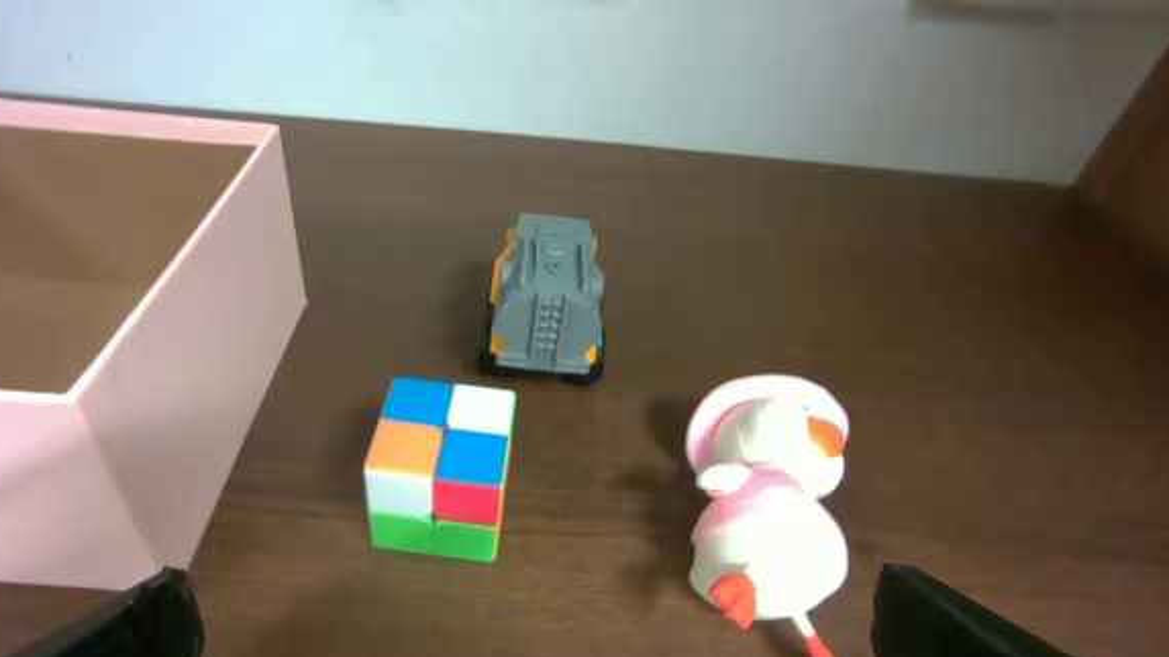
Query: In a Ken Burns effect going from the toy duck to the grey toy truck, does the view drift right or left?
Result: left
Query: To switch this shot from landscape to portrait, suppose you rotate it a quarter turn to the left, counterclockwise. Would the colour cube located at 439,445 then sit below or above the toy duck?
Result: below
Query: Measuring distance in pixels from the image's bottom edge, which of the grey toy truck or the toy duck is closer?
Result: the toy duck
